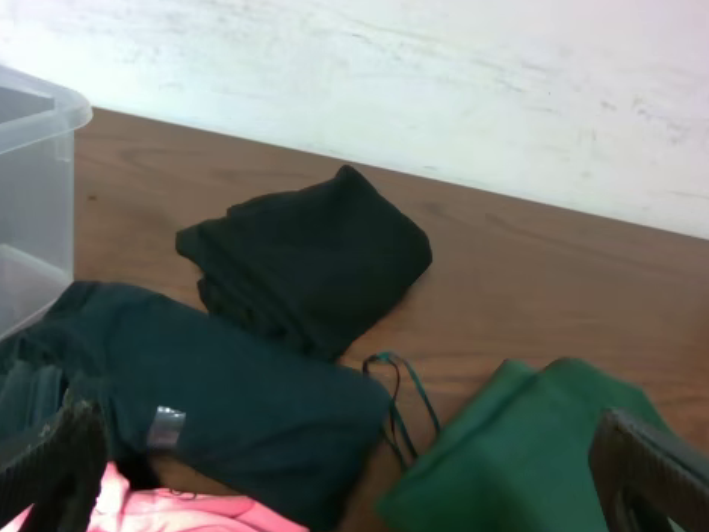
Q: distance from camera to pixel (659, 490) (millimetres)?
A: 77
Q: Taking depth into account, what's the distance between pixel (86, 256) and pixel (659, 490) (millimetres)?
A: 393
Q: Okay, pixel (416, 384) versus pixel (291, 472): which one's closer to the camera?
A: pixel (291, 472)
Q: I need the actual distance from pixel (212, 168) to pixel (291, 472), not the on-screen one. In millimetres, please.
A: 386
